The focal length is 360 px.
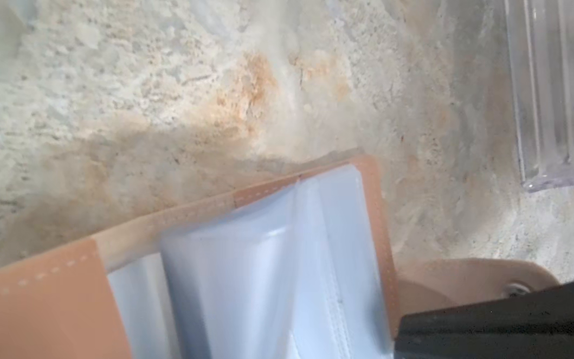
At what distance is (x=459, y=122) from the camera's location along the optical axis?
0.179 m

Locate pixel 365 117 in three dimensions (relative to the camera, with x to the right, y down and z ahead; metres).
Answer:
(0.026, -0.019, 0.138)

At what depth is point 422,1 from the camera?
0.535ft

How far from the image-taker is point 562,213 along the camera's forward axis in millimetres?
253

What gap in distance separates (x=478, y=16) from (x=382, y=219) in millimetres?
111

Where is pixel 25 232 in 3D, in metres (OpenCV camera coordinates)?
(-0.053, 0.010, 0.067)

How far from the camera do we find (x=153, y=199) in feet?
0.278

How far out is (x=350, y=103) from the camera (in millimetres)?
133

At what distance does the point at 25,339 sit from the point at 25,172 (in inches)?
1.27

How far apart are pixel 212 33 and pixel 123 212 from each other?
1.97 inches

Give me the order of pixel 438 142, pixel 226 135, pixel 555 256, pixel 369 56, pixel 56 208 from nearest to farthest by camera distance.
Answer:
pixel 56 208
pixel 226 135
pixel 369 56
pixel 438 142
pixel 555 256

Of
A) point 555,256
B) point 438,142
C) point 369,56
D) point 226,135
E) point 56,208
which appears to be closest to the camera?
point 56,208

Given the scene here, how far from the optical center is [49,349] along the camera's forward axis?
0.067 meters

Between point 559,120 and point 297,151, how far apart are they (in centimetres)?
17.9

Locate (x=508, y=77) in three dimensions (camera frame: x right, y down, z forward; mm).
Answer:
(108, -45, 210)

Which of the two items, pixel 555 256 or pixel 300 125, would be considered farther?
pixel 555 256

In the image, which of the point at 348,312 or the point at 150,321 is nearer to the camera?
the point at 150,321

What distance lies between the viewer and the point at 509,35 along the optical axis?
0.693 feet

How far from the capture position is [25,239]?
0.067 m

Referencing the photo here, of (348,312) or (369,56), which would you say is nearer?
(348,312)

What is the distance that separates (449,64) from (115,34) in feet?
0.463

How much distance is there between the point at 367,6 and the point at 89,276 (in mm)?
123

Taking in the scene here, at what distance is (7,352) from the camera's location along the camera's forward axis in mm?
62
